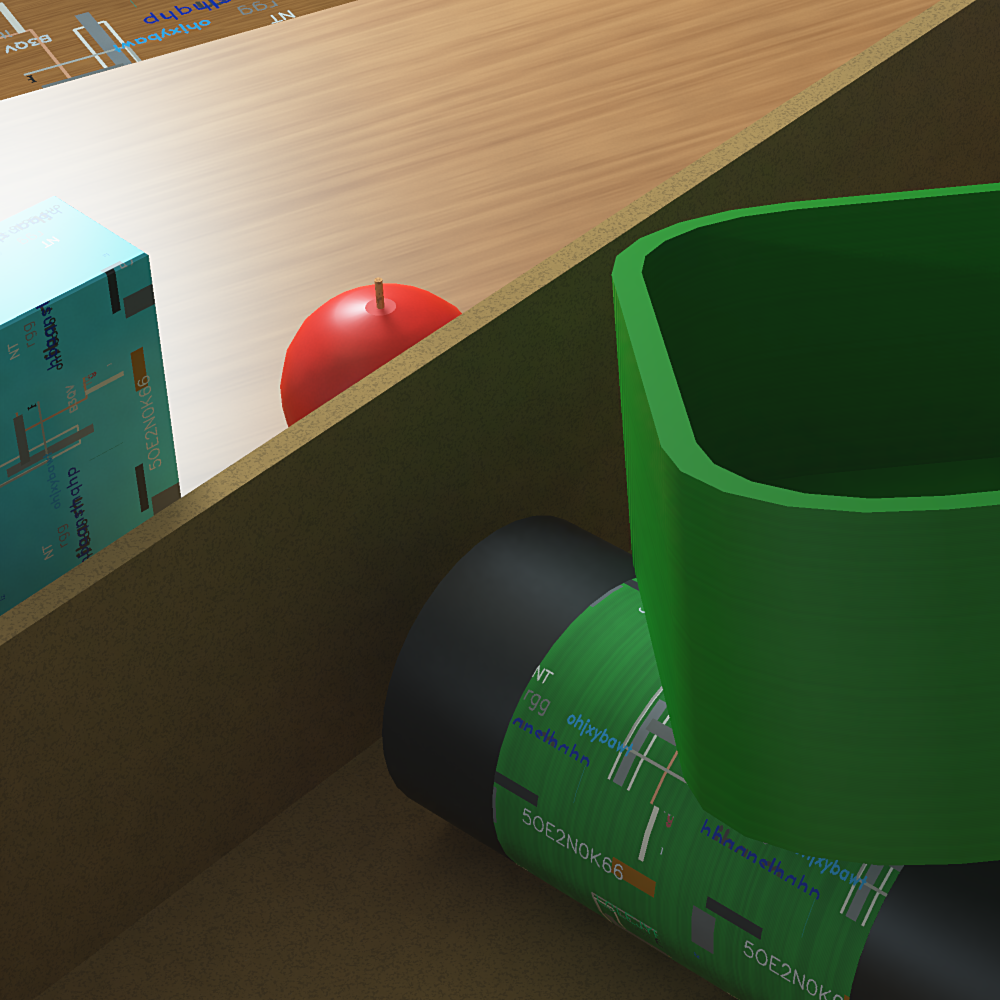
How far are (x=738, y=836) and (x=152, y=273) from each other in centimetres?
42.1

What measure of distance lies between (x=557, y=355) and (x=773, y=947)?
0.208 m

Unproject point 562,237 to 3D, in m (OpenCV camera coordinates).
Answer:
(0.022, -0.094, 1.104)

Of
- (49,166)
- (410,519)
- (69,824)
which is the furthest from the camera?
(49,166)

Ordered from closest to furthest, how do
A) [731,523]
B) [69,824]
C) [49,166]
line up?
[731,523] < [69,824] < [49,166]

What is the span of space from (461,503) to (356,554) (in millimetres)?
43

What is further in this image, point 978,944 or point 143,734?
point 143,734

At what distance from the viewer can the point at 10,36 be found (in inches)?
121.05

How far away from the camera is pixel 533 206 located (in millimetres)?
1121

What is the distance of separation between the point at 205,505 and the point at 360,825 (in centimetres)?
12.1

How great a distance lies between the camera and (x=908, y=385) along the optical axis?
858 mm

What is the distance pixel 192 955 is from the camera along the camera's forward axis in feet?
2.721

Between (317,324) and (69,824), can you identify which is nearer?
(69,824)

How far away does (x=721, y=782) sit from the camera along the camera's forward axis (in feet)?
2.210

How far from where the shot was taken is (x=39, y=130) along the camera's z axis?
117.8cm

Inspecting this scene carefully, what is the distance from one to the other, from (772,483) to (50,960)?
23.7 centimetres

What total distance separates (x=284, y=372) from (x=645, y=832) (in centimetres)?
26.0

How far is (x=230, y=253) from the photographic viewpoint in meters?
1.105

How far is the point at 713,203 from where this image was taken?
91.5cm

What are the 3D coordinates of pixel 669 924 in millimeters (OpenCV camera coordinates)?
(42, 106, 774)

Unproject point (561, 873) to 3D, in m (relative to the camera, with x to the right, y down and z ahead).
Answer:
(0.016, 0.097, 0.799)

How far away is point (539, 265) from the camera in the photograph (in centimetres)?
87.4

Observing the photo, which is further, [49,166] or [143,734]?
[49,166]
